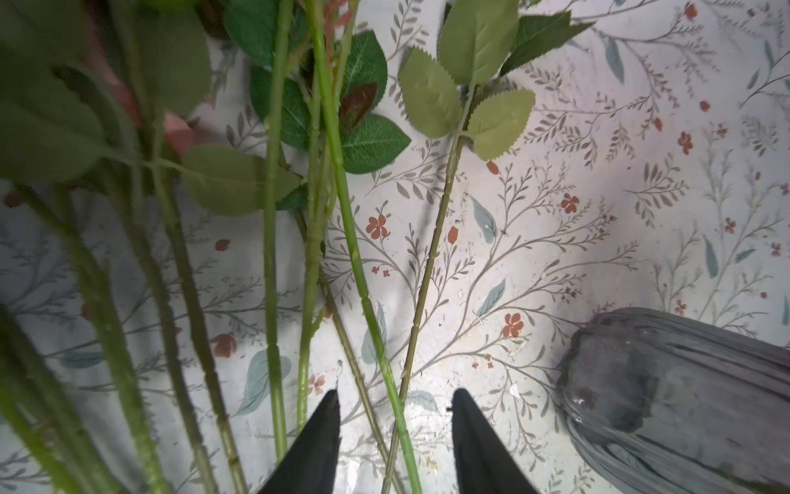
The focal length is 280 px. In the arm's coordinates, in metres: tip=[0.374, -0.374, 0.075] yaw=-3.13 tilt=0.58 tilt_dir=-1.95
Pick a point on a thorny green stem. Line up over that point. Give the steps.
Thorny green stem: at (379, 348)
Spot straight below the gripper: (365, 351)
Gap right in the picture ≈ 0.004 m
Gap up in the picture ≈ 0.008 m
Picture right, in the arm's axes = (cos(yaw), sin(yaw)) = (cos(-3.13), sin(-3.13)) = (-1.000, -0.012)
Picture up, in the arm's axes = (-sin(yaw), cos(yaw)) = (0.012, -1.000)
Move = gap right * picture right + gap up * picture up = 0.004 * (-1.000, -0.012) + 0.008 * (0.012, -1.000) = (-0.004, -0.008) m
Goal = tip + move = (0.374, -0.374) + (-0.004, -0.008) = (0.370, -0.382) m
Distance to move = sqrt((-0.004)^2 + (-0.008)^2) = 0.009 m
Lined up to begin with (within 0.02 m)? 0.009 < 0.02, so yes
